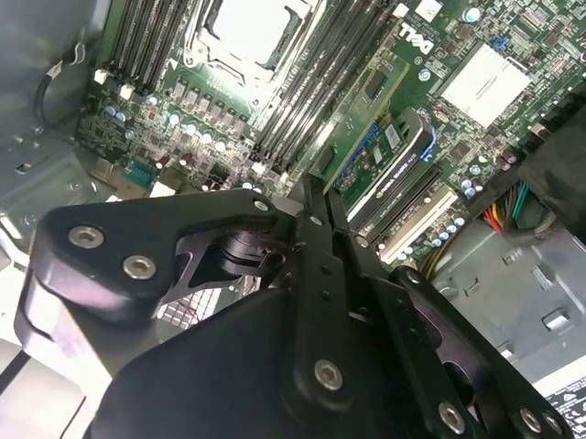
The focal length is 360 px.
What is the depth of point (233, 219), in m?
0.103
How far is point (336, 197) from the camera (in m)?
0.157
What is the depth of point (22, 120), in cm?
23.1
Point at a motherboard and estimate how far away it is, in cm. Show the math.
Position in the image: (401, 101)
Edge pixels: (77, 132), (540, 132)
Size in pixels = 540 − 77 = 463 px
Real size ≈ 36.8 cm
Depth = focal length × real size / size in pixels = 360 × 36.8 / 463 = 28.6 cm
